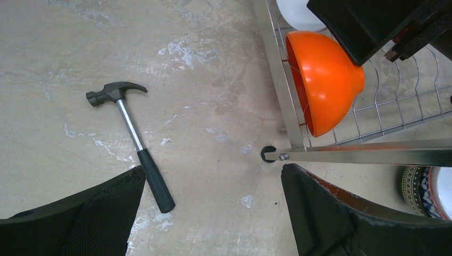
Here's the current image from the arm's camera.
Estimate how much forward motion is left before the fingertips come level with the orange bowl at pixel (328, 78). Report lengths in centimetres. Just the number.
9.5
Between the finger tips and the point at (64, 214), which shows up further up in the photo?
The finger tips
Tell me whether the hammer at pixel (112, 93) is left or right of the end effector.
left
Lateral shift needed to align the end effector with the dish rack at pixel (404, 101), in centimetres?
right by 30.5
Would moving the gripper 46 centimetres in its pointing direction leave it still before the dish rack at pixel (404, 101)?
No
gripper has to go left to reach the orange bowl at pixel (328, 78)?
No
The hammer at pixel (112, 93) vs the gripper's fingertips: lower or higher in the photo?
Higher
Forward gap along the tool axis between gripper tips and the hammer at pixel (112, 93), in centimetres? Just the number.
12.7
